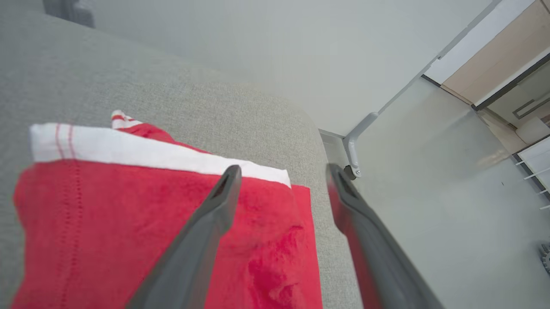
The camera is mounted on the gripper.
Looking from the camera, how much further away is the surface at [264, 56] than the surface at [120, 104] (inches)? A rough figure will do. About 16 inches
i need the depth for the surface at [121, 61]
[inches] A rough figure will do. About 10 inches
Of the surface at [484, 49] and the surface at [120, 108], which has the smaller depth? The surface at [120, 108]
Depth to the surface at [267, 97], please. [inches] A rough figure will do. About 14 inches
How far is the surface at [503, 77] away from the surface at [120, 104] (inches)? A rough figure will do. About 164 inches
